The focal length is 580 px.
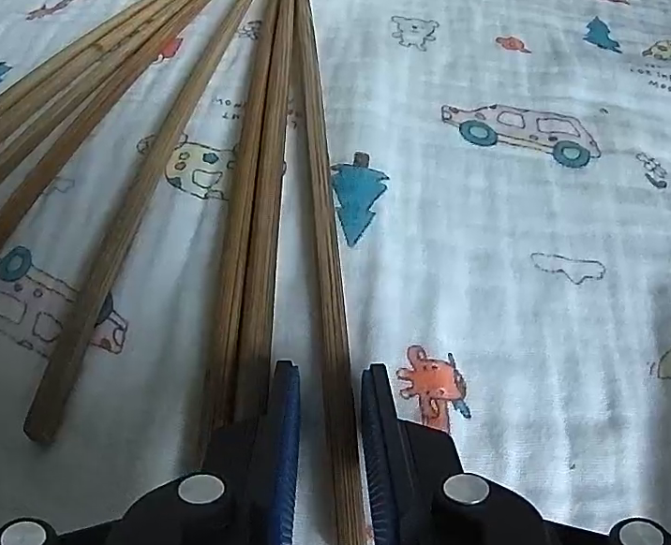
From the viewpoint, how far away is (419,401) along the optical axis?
0.132 meters

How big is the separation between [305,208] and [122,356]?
0.216ft

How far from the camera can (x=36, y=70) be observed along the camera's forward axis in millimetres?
206

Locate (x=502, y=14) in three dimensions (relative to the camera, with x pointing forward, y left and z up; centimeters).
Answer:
(23.5, -7.7, 11.6)

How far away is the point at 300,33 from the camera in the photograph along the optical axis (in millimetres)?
210

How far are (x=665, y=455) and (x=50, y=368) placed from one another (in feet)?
0.504

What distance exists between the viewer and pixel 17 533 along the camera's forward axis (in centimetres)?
6.6

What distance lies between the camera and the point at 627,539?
0.067 m

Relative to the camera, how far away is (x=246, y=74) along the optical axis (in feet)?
0.667

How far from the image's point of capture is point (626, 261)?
6.09 inches

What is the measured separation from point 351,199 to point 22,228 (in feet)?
0.335

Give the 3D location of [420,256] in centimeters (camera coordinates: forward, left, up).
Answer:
(15.6, -2.3, 0.4)

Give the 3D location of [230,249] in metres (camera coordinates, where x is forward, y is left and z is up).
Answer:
(0.151, 0.028, 0.006)

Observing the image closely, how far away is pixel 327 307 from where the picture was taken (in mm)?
141

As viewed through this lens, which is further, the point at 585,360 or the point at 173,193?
the point at 173,193

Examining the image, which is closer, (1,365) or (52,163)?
(1,365)

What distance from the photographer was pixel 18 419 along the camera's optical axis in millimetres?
125

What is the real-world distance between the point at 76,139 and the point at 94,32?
71mm

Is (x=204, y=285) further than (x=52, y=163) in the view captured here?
No

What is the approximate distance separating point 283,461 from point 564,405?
76mm

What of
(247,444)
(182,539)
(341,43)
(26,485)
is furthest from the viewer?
(341,43)

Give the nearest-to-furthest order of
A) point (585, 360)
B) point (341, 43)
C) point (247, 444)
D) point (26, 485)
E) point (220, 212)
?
point (247, 444) → point (26, 485) → point (585, 360) → point (220, 212) → point (341, 43)

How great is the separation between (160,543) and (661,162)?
0.632 feet
